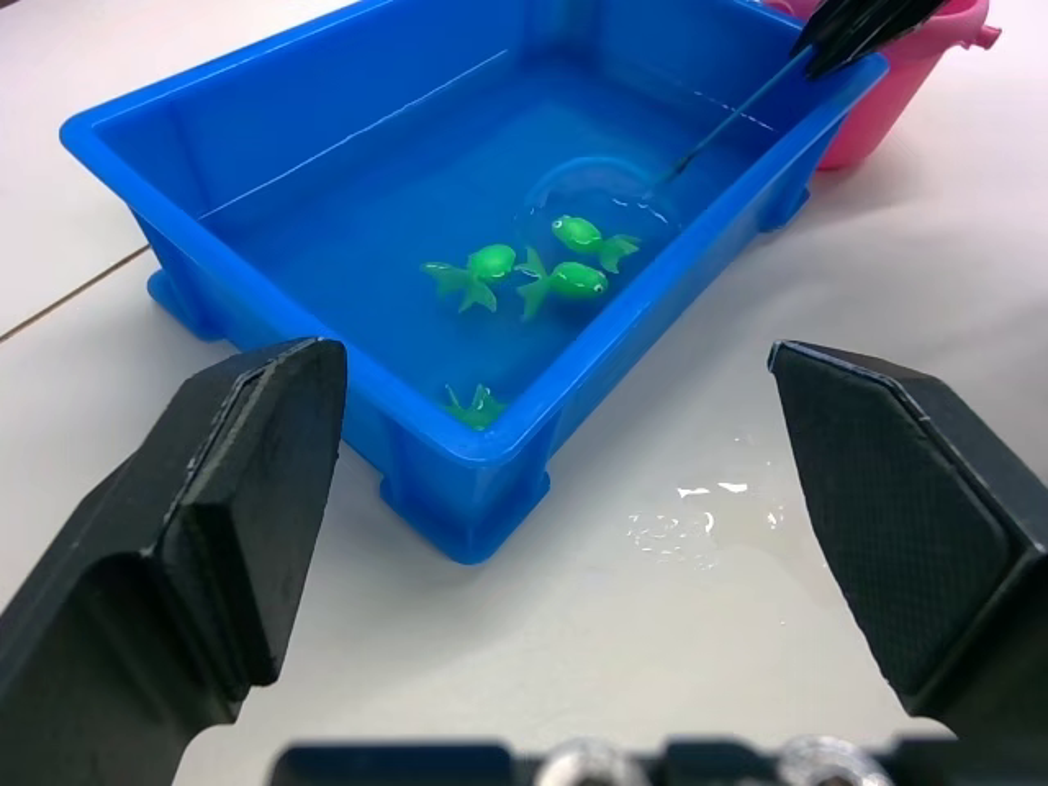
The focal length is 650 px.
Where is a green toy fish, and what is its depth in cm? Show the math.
Position in the image: (577, 233)
Opposite edges: (552, 229), (624, 255)
Size in the image = sqrt((624 - 552)^2 + (255 - 229)^2) = 77 px
Real size: about 3.4 cm
Distance from the camera = focal length * real size / size in the image = 650 * 3.4 / 77 = 28.7 cm
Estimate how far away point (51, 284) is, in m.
0.27
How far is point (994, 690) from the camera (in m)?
0.06
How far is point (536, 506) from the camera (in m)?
0.23
